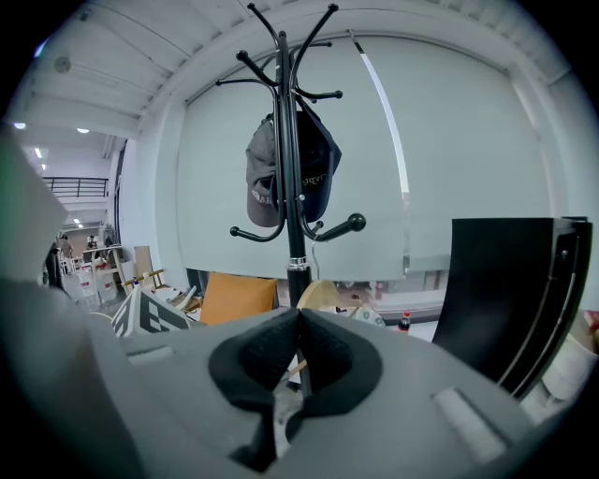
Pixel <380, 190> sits 23.9 in from the camera.
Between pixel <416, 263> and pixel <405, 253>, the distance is 3.3 in.
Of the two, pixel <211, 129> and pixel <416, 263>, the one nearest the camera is pixel <416, 263>.
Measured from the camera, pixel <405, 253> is 23.8 in away.
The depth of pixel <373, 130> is 22.6 in.
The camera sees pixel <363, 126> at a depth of 23.1 in.
